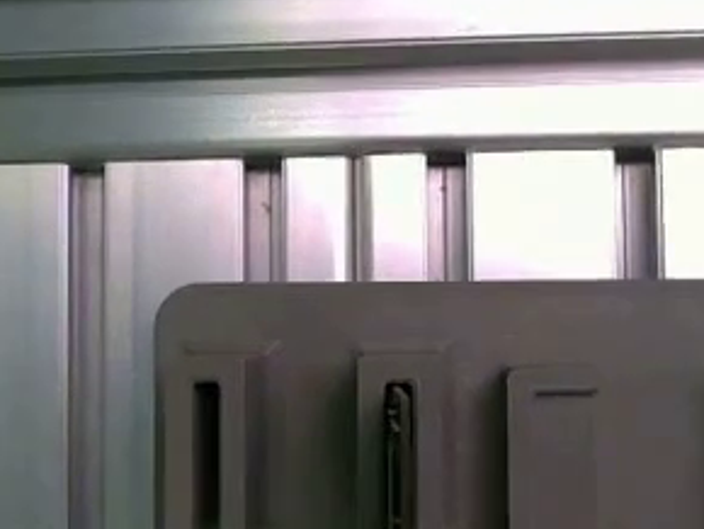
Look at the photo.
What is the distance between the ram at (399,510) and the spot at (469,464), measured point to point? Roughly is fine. 4 centimetres.
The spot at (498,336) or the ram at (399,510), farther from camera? The spot at (498,336).
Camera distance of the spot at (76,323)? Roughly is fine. 21 centimetres.
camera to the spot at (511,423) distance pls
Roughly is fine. 19 centimetres.
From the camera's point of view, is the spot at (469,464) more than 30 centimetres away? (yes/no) No.
